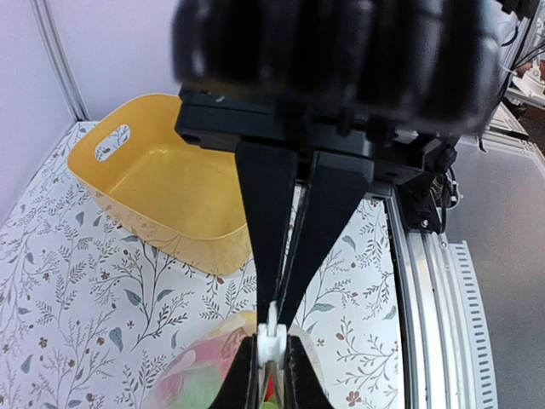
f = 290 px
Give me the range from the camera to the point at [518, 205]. 456 mm
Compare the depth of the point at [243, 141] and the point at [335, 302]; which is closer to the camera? the point at [243, 141]
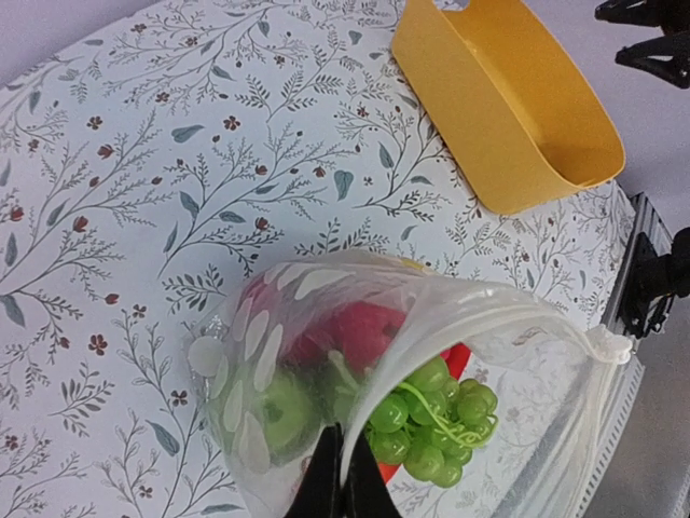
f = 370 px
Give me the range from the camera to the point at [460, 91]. 337 mm
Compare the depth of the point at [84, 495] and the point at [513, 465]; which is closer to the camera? the point at [84, 495]
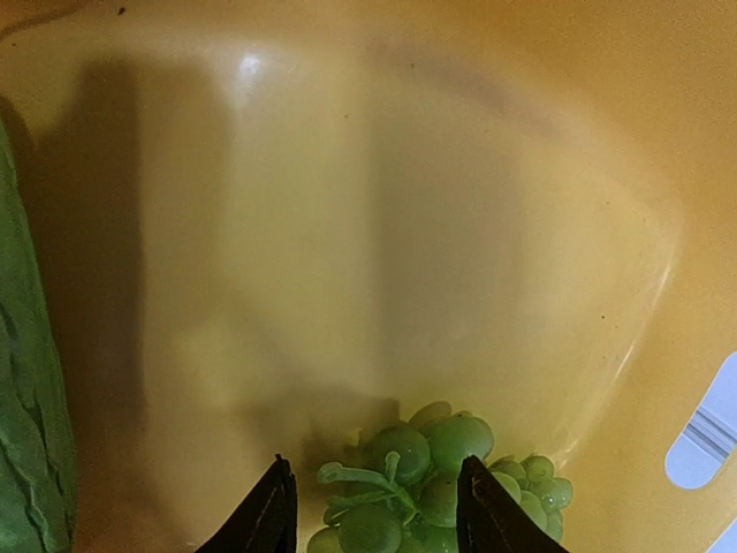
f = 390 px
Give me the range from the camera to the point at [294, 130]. 74 mm
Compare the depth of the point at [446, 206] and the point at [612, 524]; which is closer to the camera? the point at [446, 206]
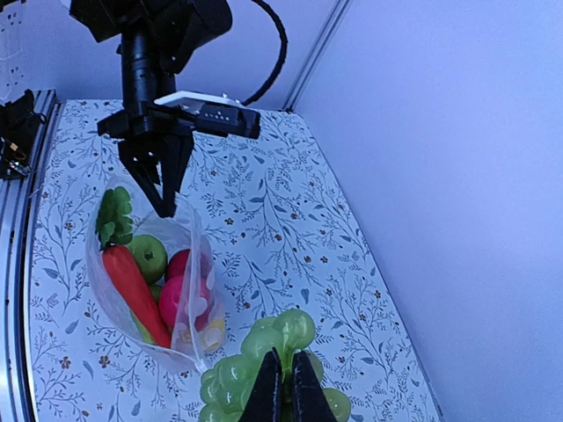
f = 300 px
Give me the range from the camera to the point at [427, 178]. 561 mm
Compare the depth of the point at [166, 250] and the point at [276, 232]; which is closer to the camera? the point at [166, 250]
